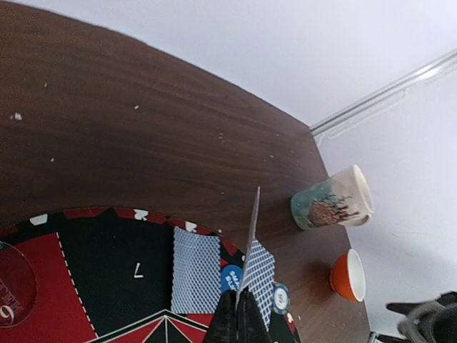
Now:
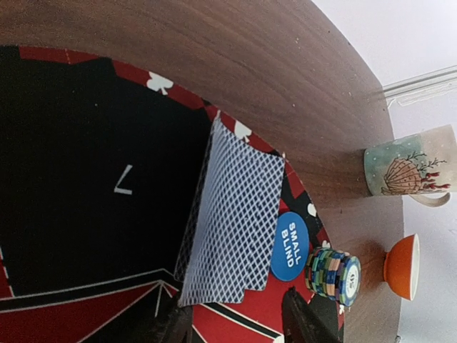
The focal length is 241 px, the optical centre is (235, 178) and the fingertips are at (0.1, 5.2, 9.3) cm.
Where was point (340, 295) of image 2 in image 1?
[273, 308]
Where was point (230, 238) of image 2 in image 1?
[195, 287]
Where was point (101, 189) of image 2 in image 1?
[128, 278]
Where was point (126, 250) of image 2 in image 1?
[146, 304]
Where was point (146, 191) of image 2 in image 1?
[149, 274]
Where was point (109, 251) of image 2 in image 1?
[138, 306]
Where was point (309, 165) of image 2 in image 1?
[240, 230]
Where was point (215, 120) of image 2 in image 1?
[174, 226]
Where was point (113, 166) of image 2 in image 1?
[131, 265]
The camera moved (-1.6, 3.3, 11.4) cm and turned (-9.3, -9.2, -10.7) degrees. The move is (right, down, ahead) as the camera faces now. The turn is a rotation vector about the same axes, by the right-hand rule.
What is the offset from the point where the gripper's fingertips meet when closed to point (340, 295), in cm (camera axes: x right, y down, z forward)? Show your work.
Same point in image 1: (273, 308)
Lens distortion: too large to triangulate
Estimated depth: about 14.7 cm
Right of the camera: about 7.5 cm
Down from the camera: about 8.3 cm
From the fingertips = (right, down, depth) - fingertips = (7.5, 8.3, 14.7) - (0.1, 5.2, 9.3) = (7.4, 3.1, 5.4) cm
Would closing now pinch that exact spot? no
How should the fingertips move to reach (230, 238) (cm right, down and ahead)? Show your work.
Same point in image 1: (195, 287)
Lens distortion: too large to triangulate
Estimated depth: about 12.2 cm
Right of the camera = (x - centre x) * depth / focal length = (230 - 235) * 12.2 / 241 = -0.3 cm
Down from the camera = (y - centre y) * depth / focal length = (238 - 178) * 12.2 / 241 = 3.0 cm
From the fingertips = (right, down, depth) - fingertips = (-0.3, 3.0, 12.2) - (0.1, 5.2, 9.3) = (-0.4, -2.2, 2.9) cm
Would closing now pinch that exact spot? no
